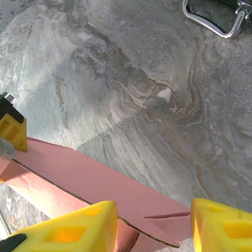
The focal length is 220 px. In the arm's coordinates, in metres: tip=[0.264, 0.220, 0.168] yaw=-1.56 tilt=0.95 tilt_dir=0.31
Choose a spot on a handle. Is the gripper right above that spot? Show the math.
Handle: pixel (208, 26)
Where the gripper would land: (213, 221)
Offset right in the picture ≈ 0.031 m, ignoring height (the point only appears left of the landing spot because of the viewpoint)
Offset up in the picture ≈ 0.240 m
Picture right, in the arm's axes = (cos(yaw), sin(yaw)) = (cos(-1.56), sin(-1.56)) = (0.011, -1.000)
Picture up, in the arm's axes = (-sin(yaw), cos(yaw)) = (1.000, 0.011)
Move = offset right × picture right + offset up × picture up = 0.031 × (0.011, -1.000) + 0.240 × (1.000, 0.011) = (0.240, -0.028) m
New position = tip + move = (0.264, 0.220) + (0.240, -0.028) = (0.504, 0.192) m
Length of the move = √(0.240² + (-0.028)²) = 0.242 m
Lined up (within 0.02 m)? 0.242 ≥ 0.02, so no
